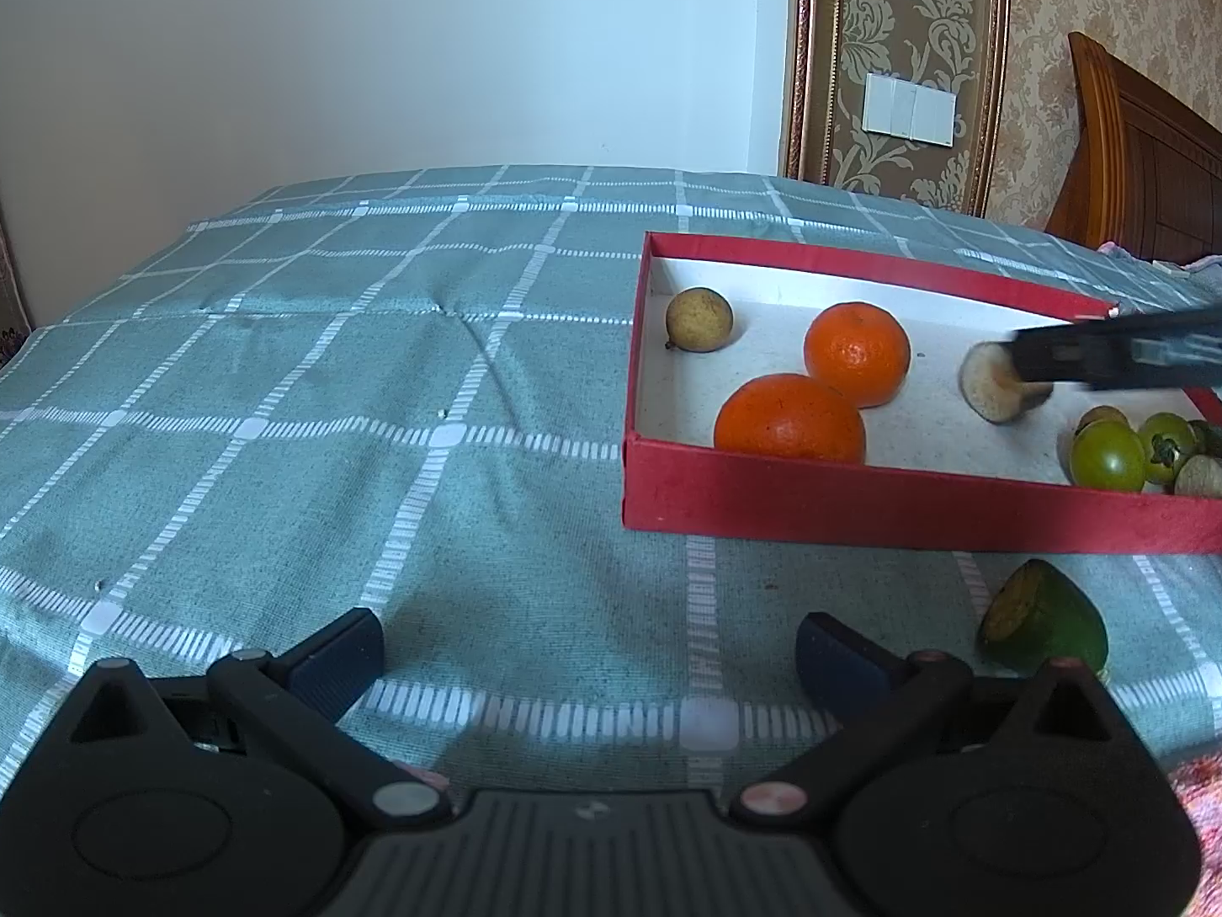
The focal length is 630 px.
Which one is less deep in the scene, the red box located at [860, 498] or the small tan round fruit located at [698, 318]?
red box
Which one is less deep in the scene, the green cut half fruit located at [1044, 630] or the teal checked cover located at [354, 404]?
green cut half fruit
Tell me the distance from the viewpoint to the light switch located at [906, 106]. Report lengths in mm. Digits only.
727
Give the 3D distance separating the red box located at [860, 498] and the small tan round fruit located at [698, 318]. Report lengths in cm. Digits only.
12.0
